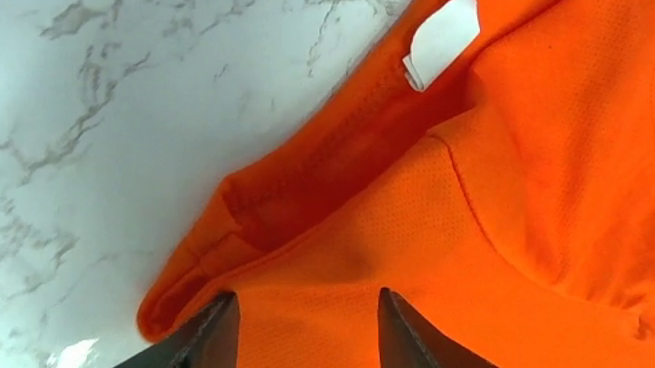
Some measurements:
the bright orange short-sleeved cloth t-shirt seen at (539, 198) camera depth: 0.197 m
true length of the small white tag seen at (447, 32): 0.030 m
